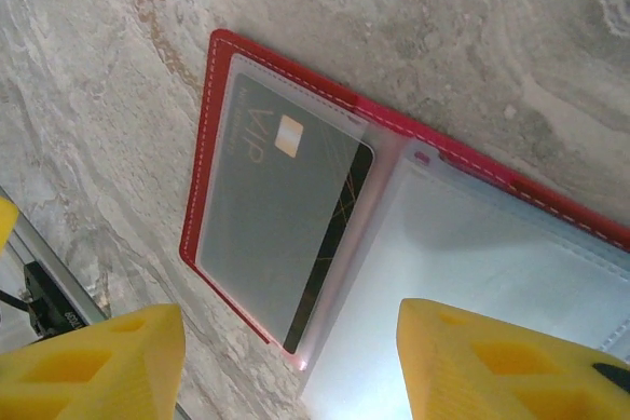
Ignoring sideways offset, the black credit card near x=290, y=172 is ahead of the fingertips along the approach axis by 4.9 centimetres.
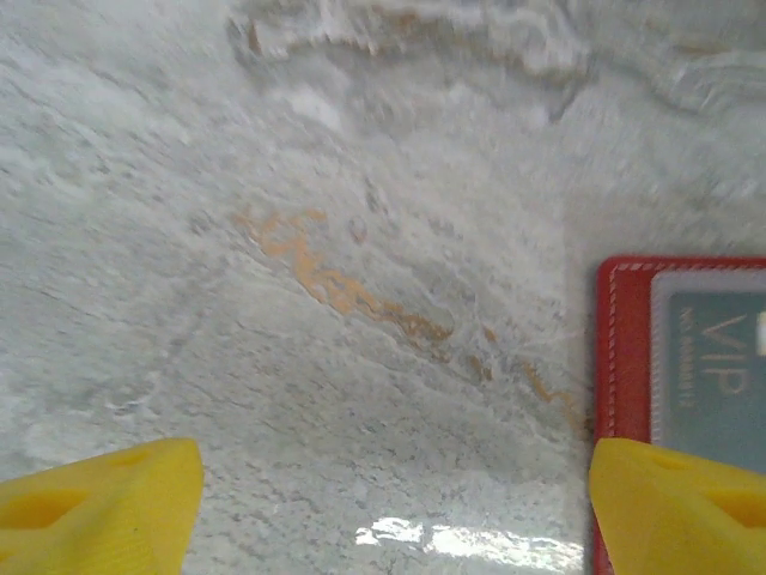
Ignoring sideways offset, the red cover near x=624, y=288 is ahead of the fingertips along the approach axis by 4.5 centimetres.
